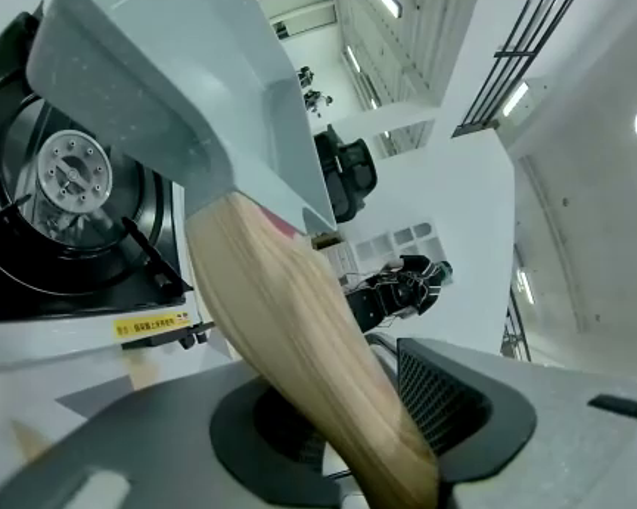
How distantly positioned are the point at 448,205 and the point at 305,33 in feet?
19.70

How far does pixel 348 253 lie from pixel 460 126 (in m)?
2.95

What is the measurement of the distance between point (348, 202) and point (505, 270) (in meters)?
3.34

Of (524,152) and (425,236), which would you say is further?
(524,152)

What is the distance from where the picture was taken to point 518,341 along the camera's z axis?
4.18m

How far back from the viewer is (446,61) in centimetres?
156.7

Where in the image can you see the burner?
(75, 170)

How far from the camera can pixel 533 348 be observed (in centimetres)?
413.0

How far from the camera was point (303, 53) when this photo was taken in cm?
493.1

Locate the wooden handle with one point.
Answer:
[301, 334]

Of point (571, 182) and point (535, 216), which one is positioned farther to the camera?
point (535, 216)

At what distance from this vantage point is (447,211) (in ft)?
9.62

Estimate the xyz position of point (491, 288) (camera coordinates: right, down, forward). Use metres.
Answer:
(2.674, 0.600, 2.815)

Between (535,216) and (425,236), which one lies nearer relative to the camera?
(425,236)

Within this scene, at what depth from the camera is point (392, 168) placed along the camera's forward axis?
314.0cm

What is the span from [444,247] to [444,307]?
3.013 feet

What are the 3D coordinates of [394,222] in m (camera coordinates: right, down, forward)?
(1.094, -0.472, 3.080)

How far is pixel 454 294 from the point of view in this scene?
2890 mm

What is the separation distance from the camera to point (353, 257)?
317.2 cm
